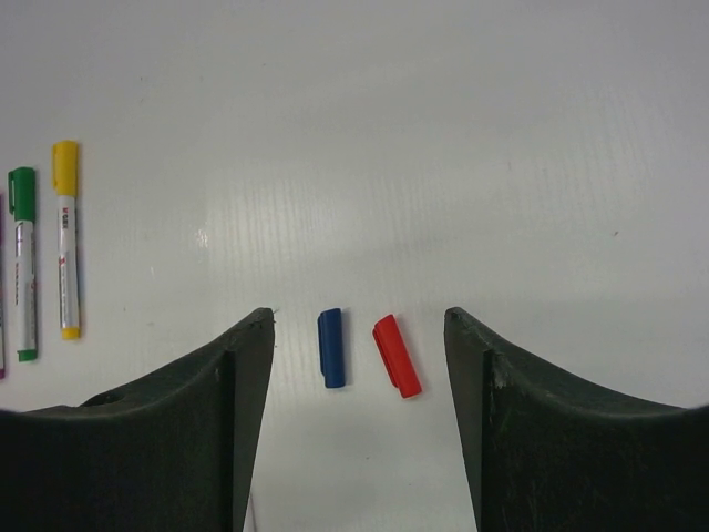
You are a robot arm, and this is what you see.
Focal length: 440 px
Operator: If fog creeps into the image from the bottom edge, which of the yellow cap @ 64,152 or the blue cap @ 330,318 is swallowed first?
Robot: the blue cap
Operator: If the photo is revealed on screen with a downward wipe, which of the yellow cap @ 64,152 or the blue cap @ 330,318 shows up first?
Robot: the yellow cap
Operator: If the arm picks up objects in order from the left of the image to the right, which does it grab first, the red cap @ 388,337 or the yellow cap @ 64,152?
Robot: the yellow cap
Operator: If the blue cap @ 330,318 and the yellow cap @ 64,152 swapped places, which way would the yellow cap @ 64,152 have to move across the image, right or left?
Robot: right
